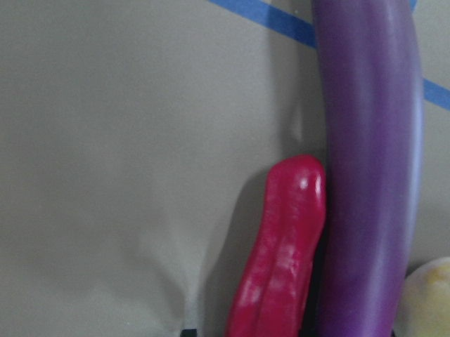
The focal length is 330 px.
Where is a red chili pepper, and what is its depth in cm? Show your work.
Position in the image: (268, 308)
Endpoints: (255, 243), (313, 256)
Span in pixels = sqrt((313 - 255)^2 + (256 - 243)^2) = 59 px
Physical span ≈ 2.6 cm
Distance from the camera = focal length * physical span / span in pixels = 330 * 2.6 / 59 = 14.5 cm
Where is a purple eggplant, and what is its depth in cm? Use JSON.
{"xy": [369, 62], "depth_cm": 12.7}
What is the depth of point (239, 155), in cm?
15.4
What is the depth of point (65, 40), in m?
0.133
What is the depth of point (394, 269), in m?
0.139
